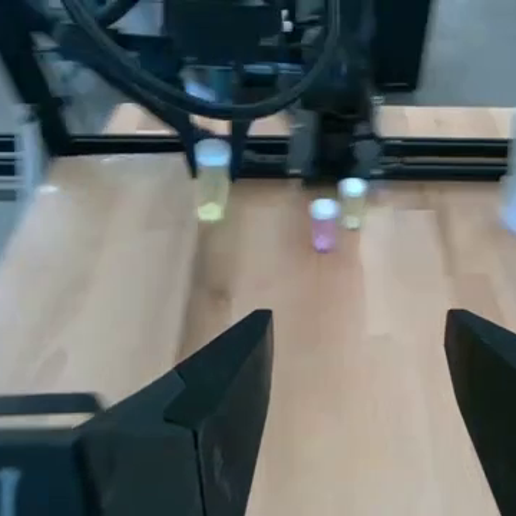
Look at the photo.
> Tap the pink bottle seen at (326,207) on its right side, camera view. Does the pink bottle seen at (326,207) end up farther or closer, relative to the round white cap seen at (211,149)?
closer
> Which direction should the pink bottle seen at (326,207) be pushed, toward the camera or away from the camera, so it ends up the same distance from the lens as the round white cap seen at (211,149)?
toward the camera
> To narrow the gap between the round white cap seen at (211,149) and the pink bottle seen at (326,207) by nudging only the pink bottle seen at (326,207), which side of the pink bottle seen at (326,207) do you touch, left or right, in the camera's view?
right
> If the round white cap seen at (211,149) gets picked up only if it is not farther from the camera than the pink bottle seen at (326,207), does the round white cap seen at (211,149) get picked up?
yes
